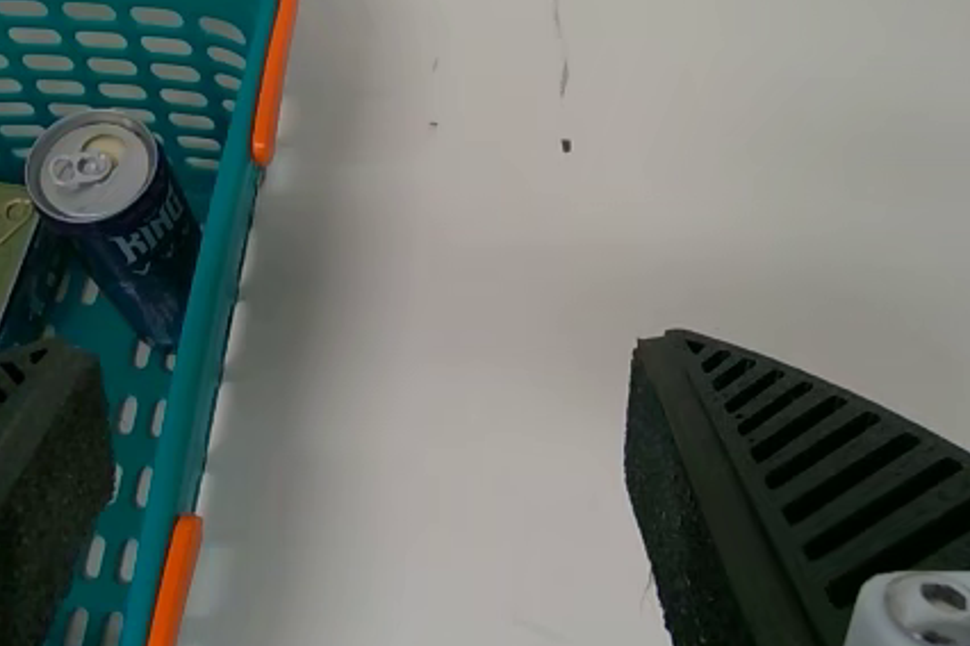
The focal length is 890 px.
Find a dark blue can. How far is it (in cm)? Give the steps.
Position in the image: (101, 185)
Endpoints: (86, 258), (175, 184)
Span in the image = sqrt((175 - 86)^2 + (258 - 184)^2) = 116 px
Actual span ≈ 4.9 cm
Depth = focal length * actual span / span in the image = 890 * 4.9 / 116 = 37.6 cm
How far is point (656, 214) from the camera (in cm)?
37.0
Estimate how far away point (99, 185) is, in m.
0.361
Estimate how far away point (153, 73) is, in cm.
45.3
